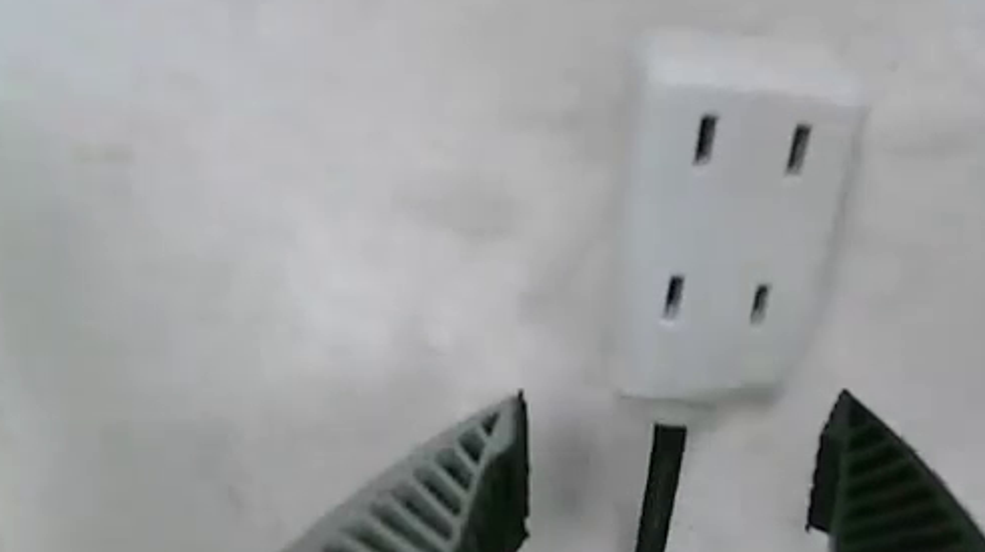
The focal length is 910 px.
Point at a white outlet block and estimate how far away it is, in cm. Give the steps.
Position in the image: (731, 223)
Opposite edges: (619, 208), (838, 239)
Size in the image = sqrt((838 - 619)^2 + (239 - 208)^2) = 221 px
Actual size ≈ 3.1 cm
Depth = focal length * actual size / size in the image = 910 * 3.1 / 221 = 12.8 cm
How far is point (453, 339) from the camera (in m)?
0.135
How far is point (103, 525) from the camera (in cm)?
14.9
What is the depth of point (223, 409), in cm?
13.9
